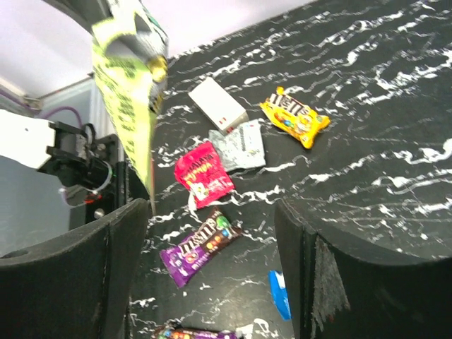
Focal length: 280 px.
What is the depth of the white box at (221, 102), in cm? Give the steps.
Real span ≈ 5.6 cm
Opposite edges: (207, 116), (230, 95)
Span in pixels = √((230 − 207)² + (116 − 95)²) = 31 px
Depth = focal length × real span / span in pixels = 280 × 5.6 / 31 = 50.6 cm
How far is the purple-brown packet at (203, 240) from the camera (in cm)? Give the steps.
Real span ≈ 12.1 cm
Opposite edges: (169, 271), (227, 219)
Span in pixels = √((227 − 169)² + (271 − 219)²) = 78 px
Depth = focal length × real span / span in pixels = 280 × 12.1 / 78 = 43.4 cm
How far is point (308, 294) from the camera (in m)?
0.10
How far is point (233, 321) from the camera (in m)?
0.39
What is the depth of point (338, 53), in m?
0.51
